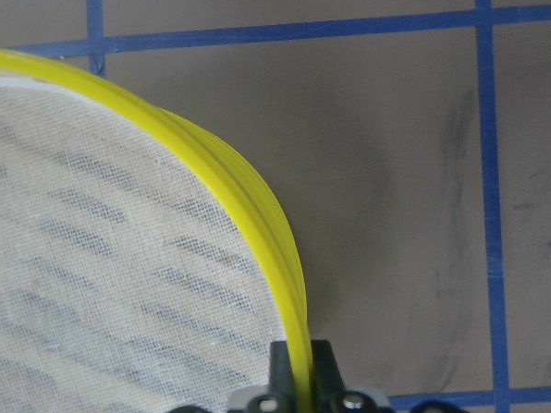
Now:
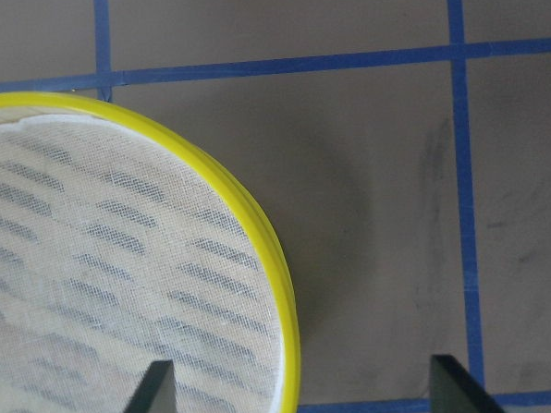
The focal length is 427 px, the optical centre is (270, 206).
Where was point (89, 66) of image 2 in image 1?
[79, 31]
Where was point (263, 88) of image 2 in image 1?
[270, 55]
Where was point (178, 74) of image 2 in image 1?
[178, 40]
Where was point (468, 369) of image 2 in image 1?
[490, 360]
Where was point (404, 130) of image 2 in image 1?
[424, 103]
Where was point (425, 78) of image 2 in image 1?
[448, 46]
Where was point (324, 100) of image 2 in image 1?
[337, 69]
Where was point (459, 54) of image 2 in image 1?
[485, 19]
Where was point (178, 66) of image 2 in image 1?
[178, 31]
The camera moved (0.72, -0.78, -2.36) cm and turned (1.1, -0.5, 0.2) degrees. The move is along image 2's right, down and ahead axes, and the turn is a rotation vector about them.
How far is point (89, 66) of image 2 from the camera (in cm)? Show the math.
Same point in image 1: (79, 31)
Lens distortion: small
Without the rotation = (79, 31) rotated by (-1.1, 0.5, -0.2) degrees = (84, 42)
Disparity in y = 42 - 66 = -24 px
Pixels from centre = 42 - 206 = -164 px
Depth = (focal length · move down - pixels from centre · move ahead) / disparity = (427 · (-0.78) - (-164) · (-2.36)) / (-24) = (-333.06 - 387.04) / (-24) = -720.1 / (-24) = 30.0 cm
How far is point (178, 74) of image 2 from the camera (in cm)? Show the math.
Same point in image 1: (178, 40)
Lens distortion: small
Without the rotation = (178, 40) rotated by (-1.1, 0.5, -0.2) degrees = (182, 50)
Disparity in y = 50 - 74 = -24 px
Pixels from centre = 50 - 206 = -156 px
Depth = (focal length · move down - pixels from centre · move ahead) / disparity = (427 · (-0.78) - (-156) · (-2.36)) / (-24) = (-333.06 - 368.16) / (-24) = -701.22 / (-24) = 29.2 cm
